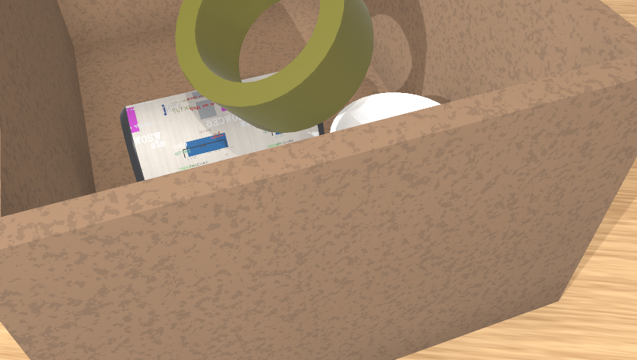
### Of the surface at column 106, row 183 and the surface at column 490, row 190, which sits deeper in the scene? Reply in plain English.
The surface at column 106, row 183, it's more distant.

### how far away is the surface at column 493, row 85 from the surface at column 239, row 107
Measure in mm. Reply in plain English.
Just about 142 mm.

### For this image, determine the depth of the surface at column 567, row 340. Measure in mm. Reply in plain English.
I'd say 337 mm.

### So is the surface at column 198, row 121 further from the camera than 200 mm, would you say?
yes

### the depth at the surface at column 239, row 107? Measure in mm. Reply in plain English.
That's 314 mm.

